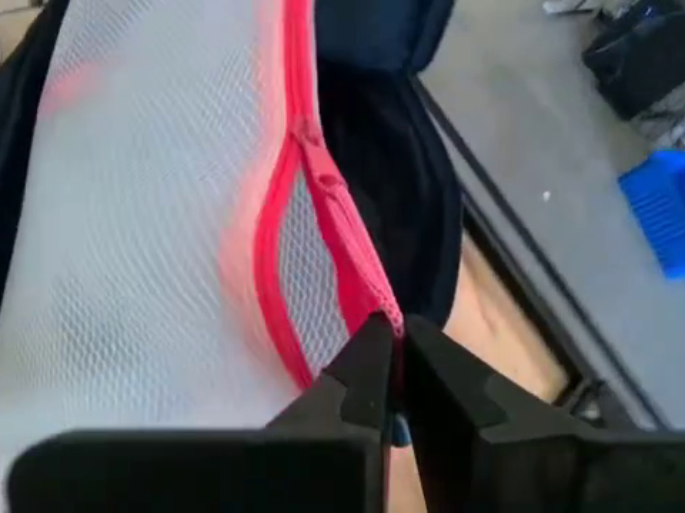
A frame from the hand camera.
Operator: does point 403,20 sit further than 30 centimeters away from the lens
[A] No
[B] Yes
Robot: B
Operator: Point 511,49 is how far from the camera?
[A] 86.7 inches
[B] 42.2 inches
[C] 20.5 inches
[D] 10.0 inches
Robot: A
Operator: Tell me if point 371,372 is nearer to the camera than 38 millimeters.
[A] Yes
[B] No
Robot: B
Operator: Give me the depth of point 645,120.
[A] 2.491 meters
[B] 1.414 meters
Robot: A
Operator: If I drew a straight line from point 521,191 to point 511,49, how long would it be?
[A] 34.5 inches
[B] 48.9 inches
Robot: A
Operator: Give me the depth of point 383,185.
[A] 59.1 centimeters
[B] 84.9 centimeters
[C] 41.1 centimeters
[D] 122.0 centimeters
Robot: C
